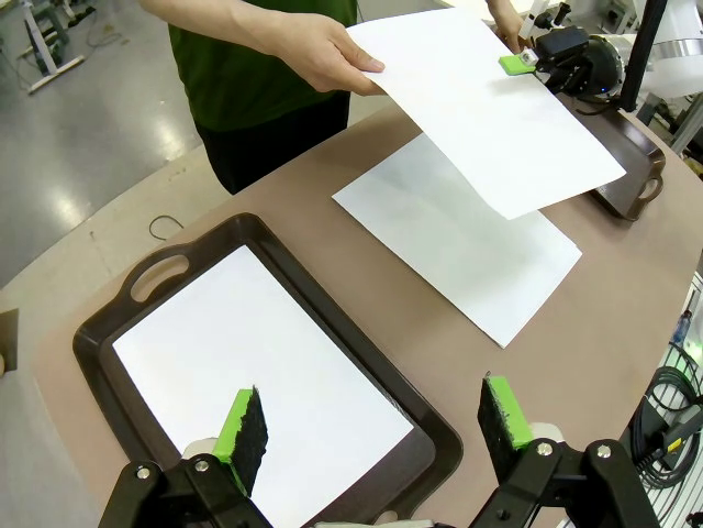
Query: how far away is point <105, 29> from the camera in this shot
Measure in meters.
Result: 2.217
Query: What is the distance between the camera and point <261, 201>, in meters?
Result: 0.526
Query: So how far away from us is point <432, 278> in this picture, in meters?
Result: 0.486
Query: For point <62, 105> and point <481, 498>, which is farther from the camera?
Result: point <62, 105>
